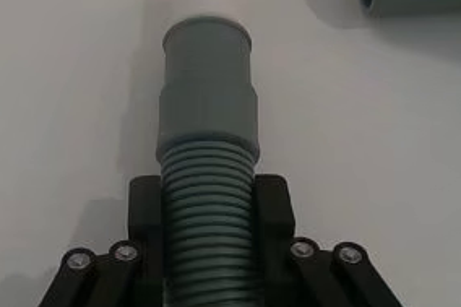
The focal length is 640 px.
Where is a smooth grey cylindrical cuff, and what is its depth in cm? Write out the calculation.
Location: (206, 82)
Edge pixels: (163, 87), (254, 90)
Size in the image = √((254 − 163)² + (90 − 87)²) = 91 px
Physical size ≈ 2.2 cm
Depth = focal length × physical size / size in the image = 640 × 2.2 / 91 = 15.5 cm
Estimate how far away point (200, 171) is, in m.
0.142
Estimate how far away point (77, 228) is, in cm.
13.7
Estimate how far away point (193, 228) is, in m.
0.138
